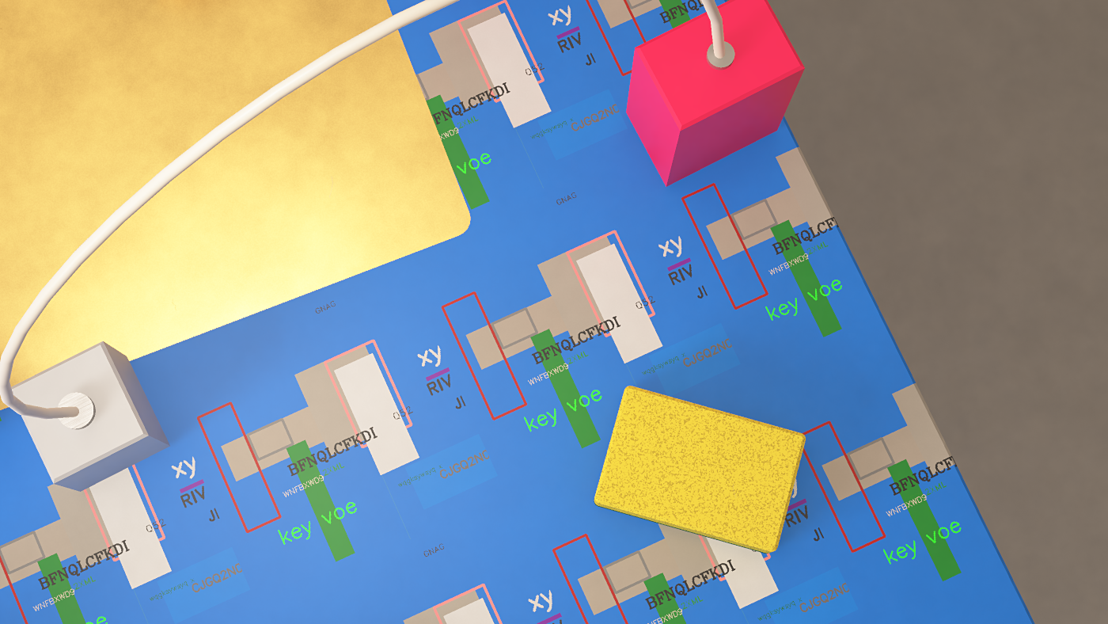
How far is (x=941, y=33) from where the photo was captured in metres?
2.16

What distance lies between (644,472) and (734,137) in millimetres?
207

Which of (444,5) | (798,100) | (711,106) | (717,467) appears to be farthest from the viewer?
(798,100)

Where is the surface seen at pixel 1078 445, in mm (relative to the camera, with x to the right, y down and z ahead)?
(562, 143, 2086)

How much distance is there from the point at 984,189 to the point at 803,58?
0.25 meters

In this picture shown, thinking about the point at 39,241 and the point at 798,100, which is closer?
the point at 39,241

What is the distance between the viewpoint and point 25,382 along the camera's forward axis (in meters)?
1.12

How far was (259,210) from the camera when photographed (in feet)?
3.97

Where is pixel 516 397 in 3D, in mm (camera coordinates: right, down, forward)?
(-23, 52, 1190)

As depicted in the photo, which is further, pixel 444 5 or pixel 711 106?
pixel 711 106

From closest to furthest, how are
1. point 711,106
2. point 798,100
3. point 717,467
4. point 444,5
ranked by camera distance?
point 444,5 → point 711,106 → point 717,467 → point 798,100

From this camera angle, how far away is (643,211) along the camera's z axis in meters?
1.21

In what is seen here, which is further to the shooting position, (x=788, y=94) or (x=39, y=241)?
(x=39, y=241)

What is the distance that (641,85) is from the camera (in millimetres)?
1121

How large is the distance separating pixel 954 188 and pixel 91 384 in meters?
1.24

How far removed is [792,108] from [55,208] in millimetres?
1109

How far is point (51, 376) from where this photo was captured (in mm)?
1124

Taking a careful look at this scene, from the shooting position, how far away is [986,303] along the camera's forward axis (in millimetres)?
2111

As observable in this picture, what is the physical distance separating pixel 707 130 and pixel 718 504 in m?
0.22

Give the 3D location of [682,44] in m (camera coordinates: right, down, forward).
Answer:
(0.071, -0.148, 1.080)

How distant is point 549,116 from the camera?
1.22m

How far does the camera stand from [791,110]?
214.6cm

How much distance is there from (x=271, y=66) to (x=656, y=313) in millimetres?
287
